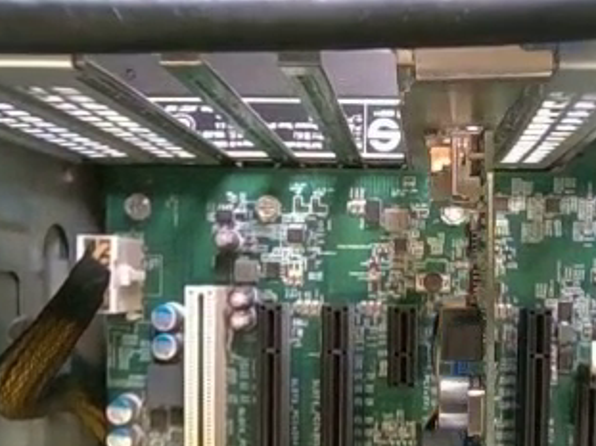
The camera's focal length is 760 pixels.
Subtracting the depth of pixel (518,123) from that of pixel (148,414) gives 76 millimetres.
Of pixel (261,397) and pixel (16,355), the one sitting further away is pixel (261,397).
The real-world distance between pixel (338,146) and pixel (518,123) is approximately 59 millimetres.
